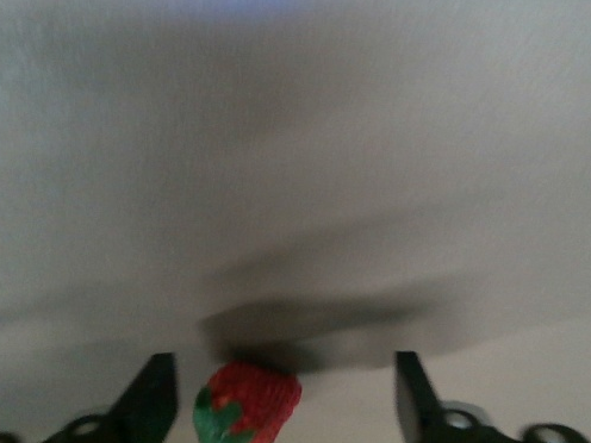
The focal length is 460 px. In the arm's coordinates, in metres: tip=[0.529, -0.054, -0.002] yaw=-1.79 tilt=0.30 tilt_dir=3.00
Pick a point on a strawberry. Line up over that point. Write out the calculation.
Strawberry: pixel (246, 403)
Where the gripper would land: (286, 358)
Gap right in the image ≈ -0.013 m
Gap up in the image ≈ -0.003 m
Image right, in the arm's axes = (cos(yaw), sin(yaw)) = (cos(-1.79), sin(-1.79)) = (-0.217, -0.976)
Image up, in the arm's axes = (-sin(yaw), cos(yaw)) = (0.976, -0.217)
Move = gap right × image right + gap up × image up = -0.013 × (-0.217, -0.976) + (-0.003) × (0.976, -0.217) = (0.000, 0.013) m
Goal = tip + move = (0.529, -0.054) + (0.000, 0.013) = (0.529, -0.041) m
Length of the move = √(0.000² + 0.013²) = 0.013 m
Lined up before moving (within 0.02 m)? 0.013 < 0.02, so yes
